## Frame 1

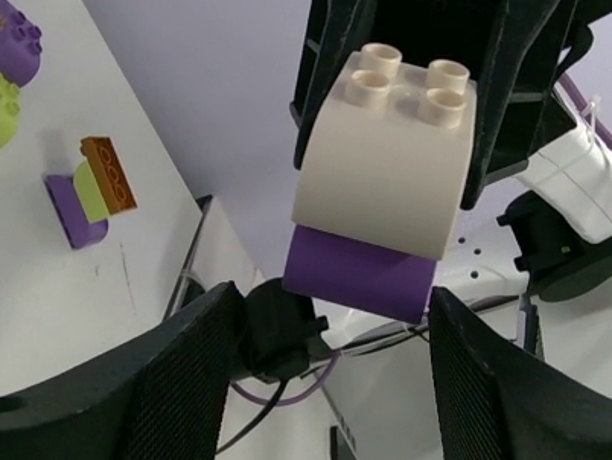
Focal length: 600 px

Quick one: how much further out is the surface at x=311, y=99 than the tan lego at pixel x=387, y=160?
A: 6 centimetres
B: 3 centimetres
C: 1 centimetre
B: 3 centimetres
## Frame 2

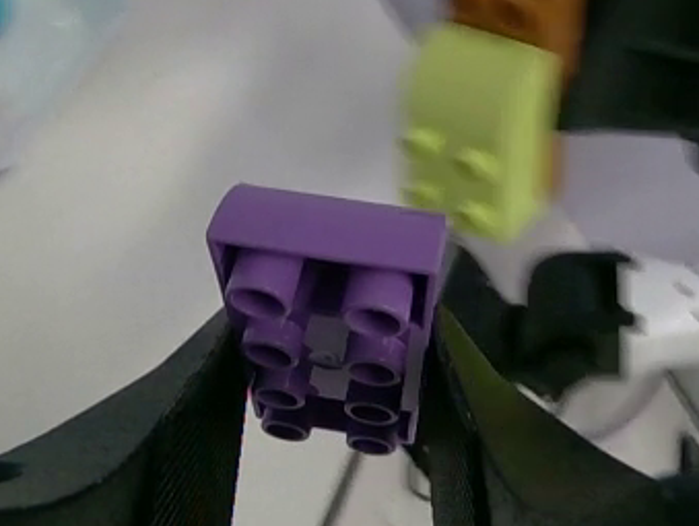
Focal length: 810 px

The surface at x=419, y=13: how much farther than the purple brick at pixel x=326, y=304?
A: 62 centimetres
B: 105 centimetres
A: 62 centimetres
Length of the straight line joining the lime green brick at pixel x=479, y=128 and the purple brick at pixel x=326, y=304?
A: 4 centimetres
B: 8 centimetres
B: 8 centimetres
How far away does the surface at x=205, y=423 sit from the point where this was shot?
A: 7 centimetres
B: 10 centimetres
B: 10 centimetres
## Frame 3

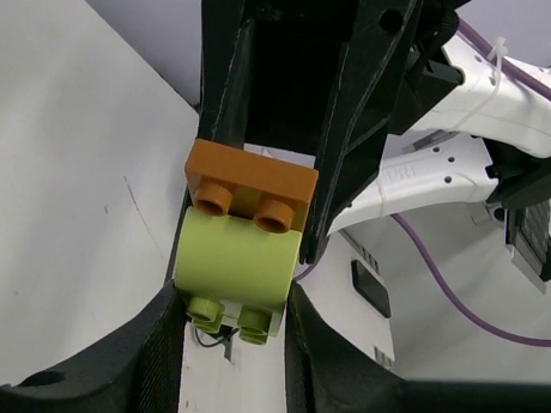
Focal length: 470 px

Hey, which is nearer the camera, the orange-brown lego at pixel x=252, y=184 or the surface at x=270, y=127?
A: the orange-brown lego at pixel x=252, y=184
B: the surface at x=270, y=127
A: the orange-brown lego at pixel x=252, y=184
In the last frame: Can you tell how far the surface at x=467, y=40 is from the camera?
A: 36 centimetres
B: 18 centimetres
A: 36 centimetres
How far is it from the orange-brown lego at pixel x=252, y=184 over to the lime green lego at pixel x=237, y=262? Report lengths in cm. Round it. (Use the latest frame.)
2 centimetres
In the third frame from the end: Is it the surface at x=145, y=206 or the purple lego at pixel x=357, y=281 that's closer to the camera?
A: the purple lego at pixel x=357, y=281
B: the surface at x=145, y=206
A: the purple lego at pixel x=357, y=281
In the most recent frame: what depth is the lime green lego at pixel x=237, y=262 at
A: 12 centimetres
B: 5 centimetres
A: 12 centimetres
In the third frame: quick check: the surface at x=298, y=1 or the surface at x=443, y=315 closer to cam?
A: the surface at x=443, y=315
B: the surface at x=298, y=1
B: the surface at x=298, y=1
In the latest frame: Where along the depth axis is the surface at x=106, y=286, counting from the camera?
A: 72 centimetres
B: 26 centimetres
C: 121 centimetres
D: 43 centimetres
D: 43 centimetres
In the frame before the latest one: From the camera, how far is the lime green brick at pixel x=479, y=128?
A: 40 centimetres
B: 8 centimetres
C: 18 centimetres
C: 18 centimetres
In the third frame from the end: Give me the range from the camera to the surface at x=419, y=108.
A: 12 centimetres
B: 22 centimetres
A: 12 centimetres
